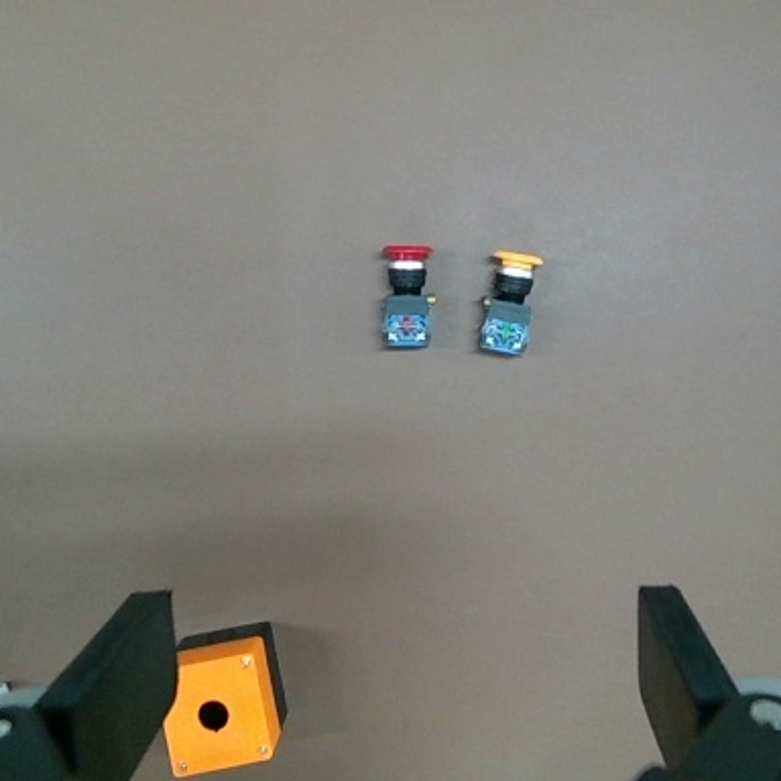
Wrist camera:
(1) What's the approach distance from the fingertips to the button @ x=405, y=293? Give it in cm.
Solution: 44.7 centimeters.
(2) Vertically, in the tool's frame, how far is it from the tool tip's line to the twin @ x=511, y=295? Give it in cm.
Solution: 2.4 centimeters up.
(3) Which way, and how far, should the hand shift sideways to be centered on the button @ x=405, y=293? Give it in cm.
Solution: 2.5 centimeters to the left.
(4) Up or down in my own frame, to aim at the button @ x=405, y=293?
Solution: Up.
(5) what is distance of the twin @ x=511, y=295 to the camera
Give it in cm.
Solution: 60.2 centimeters.
